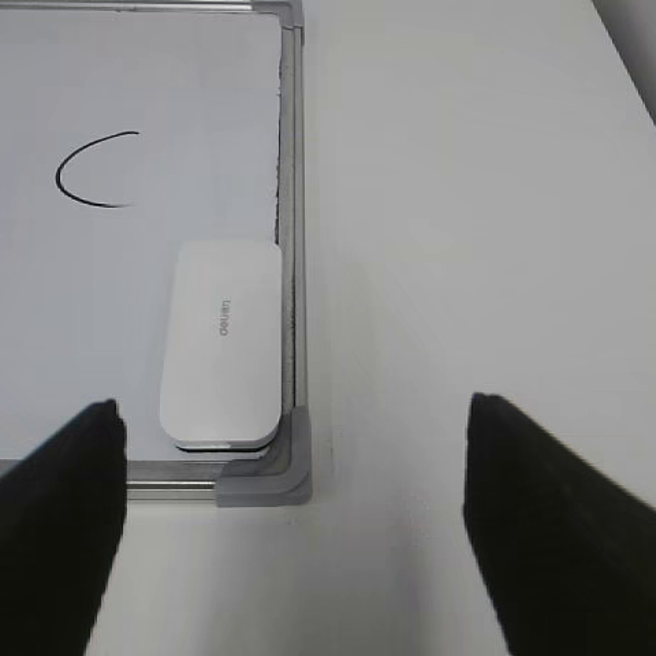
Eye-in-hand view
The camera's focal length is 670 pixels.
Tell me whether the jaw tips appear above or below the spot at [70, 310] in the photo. The jaw tips appear below the spot at [70, 310] in the photo.
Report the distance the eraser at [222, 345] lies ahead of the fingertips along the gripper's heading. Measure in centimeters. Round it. Something like 22 cm.
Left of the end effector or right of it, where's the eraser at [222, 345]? For the eraser at [222, 345], it's left.
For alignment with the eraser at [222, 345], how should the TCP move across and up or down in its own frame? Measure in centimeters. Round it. The gripper should go 3 cm left and 9 cm down.
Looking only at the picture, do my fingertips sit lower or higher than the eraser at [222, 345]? In the picture, the fingertips appear lower than the eraser at [222, 345].
